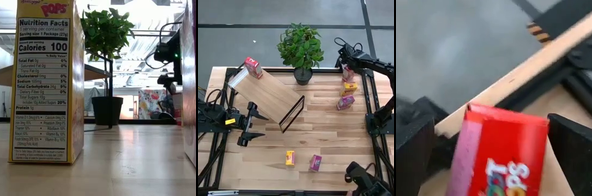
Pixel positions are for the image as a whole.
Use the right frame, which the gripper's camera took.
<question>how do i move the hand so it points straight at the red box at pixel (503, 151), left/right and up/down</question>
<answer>0.4 centimetres right, 0.6 centimetres down</answer>
